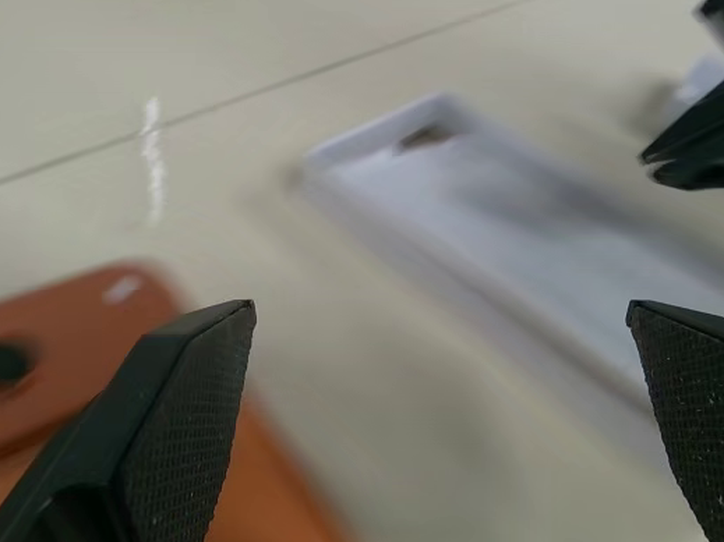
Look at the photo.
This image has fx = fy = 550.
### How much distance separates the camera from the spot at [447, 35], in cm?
Roughly 35.4 centimetres.

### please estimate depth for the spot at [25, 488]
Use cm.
That's 5.7 centimetres.

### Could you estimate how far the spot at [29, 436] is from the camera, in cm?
Close to 12.9 centimetres.

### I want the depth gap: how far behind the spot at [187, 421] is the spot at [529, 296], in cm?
Around 12.9 centimetres deeper.

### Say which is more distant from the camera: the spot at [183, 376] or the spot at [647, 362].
Probably the spot at [647, 362].

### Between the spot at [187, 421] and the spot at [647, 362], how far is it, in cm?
Looks like 7.7 centimetres.

